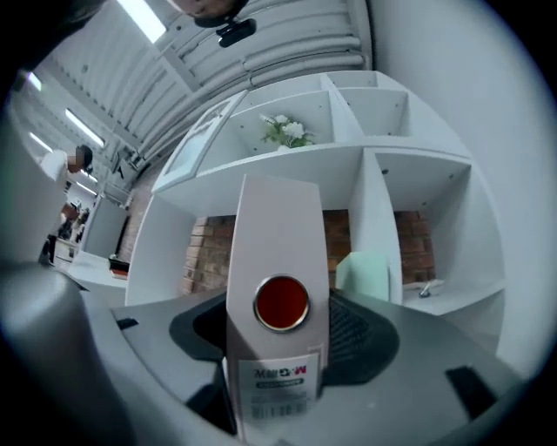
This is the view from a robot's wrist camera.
farther target (the green box at (364, 270), the point at (226, 152)): the point at (226, 152)
the point at (191, 327) range from camera: 4.3 cm
est. distance the green box at (364, 270) to the point at (296, 177): 23.9 cm
relative depth the point at (231, 201) wrt the point at (296, 177): 13.4 cm
distance between the point at (269, 341) and the point at (226, 152): 53.7 cm
the point at (222, 196) to the point at (368, 168) dist: 39.8 cm
3D dist the point at (191, 327) to the point at (231, 201): 42.1 cm
deeper of the point at (222, 196) and the point at (368, 168): the point at (222, 196)
